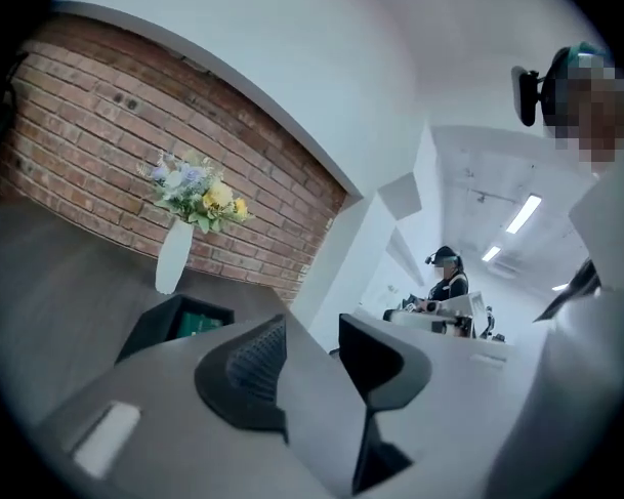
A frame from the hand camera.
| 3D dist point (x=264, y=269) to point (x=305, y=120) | 66.2 centimetres. |
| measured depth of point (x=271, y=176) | 59.3 centimetres. |
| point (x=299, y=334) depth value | 51.2 centimetres. |
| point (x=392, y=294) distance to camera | 210.5 centimetres. |
